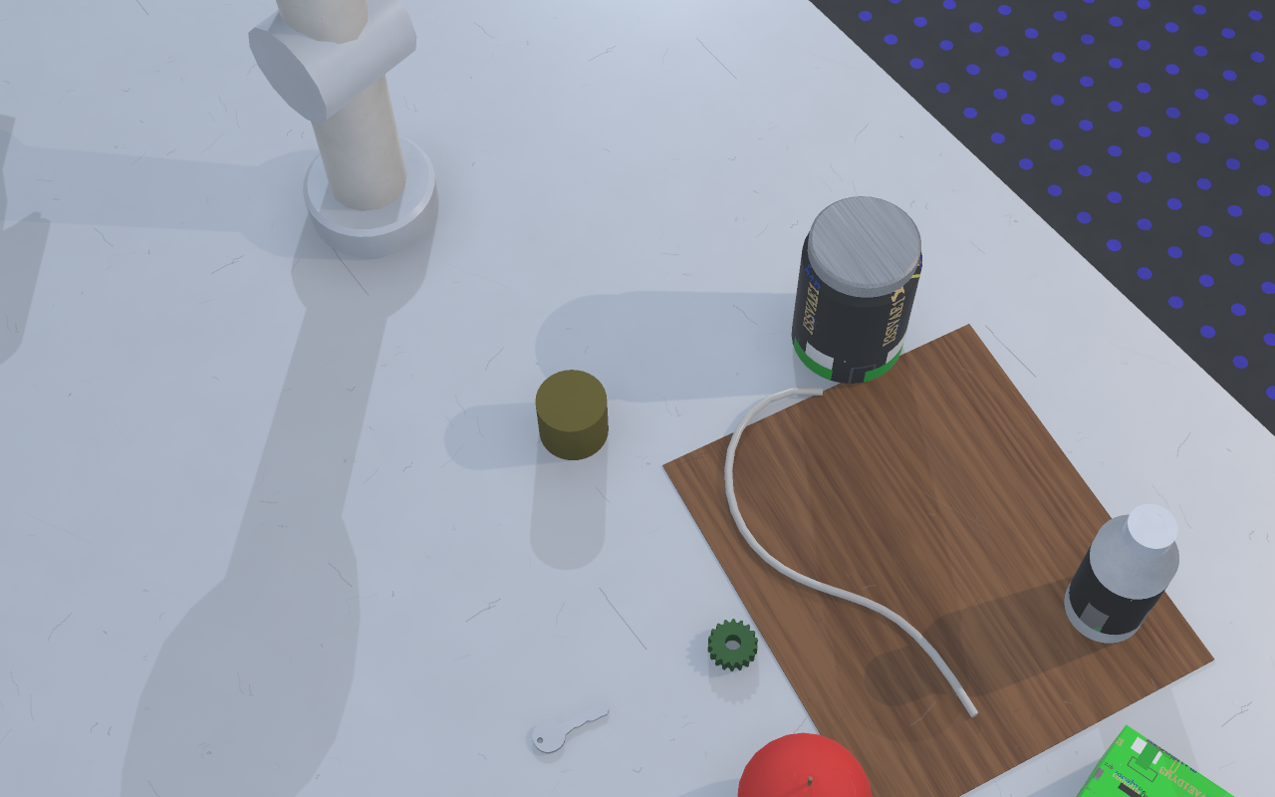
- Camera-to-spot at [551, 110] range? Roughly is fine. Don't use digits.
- One hundred thirty-one centimetres
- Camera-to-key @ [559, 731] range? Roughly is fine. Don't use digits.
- One hundred five centimetres
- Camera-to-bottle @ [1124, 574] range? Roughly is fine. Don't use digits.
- One hundred centimetres
